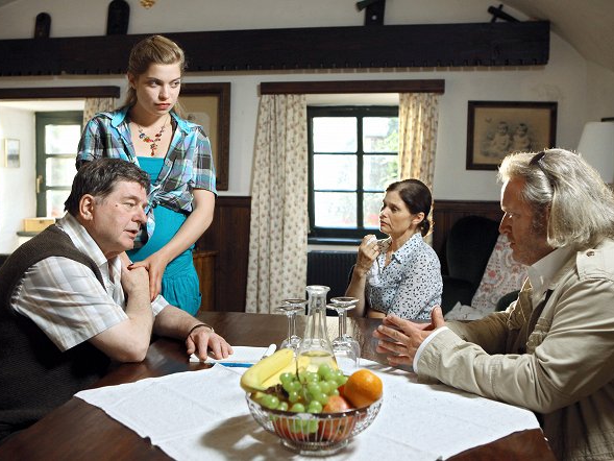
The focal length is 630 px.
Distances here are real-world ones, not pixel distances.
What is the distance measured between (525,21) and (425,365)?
14.6 ft

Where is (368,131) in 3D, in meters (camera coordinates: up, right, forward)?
(0.92, 0.58, 5.90)

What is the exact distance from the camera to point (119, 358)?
1591mm

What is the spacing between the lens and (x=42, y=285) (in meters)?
1.52

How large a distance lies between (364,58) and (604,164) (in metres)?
2.21

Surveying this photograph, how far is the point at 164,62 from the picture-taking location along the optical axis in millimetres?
2024

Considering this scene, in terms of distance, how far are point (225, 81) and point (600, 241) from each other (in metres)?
4.64

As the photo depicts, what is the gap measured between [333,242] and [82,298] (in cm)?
430

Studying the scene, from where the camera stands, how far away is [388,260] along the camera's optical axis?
2993mm

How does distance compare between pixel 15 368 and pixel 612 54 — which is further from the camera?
pixel 612 54

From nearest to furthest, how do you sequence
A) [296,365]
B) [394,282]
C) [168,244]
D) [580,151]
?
[296,365]
[168,244]
[394,282]
[580,151]

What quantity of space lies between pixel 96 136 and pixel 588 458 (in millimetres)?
1724

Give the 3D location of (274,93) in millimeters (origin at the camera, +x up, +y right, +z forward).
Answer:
(1197, -282, 5500)

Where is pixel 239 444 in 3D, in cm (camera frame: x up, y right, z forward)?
(-37, -12, 108)

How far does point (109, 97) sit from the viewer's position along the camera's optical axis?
5.84 meters

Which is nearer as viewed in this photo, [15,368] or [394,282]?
[15,368]

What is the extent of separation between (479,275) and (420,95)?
1632 mm

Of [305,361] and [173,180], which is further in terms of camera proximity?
[173,180]

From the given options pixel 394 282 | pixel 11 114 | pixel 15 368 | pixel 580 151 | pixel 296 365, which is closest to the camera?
pixel 296 365

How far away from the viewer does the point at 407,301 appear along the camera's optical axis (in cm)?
278

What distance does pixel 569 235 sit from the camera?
139 cm

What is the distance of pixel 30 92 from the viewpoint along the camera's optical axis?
19.7 feet

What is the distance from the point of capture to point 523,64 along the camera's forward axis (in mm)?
5036
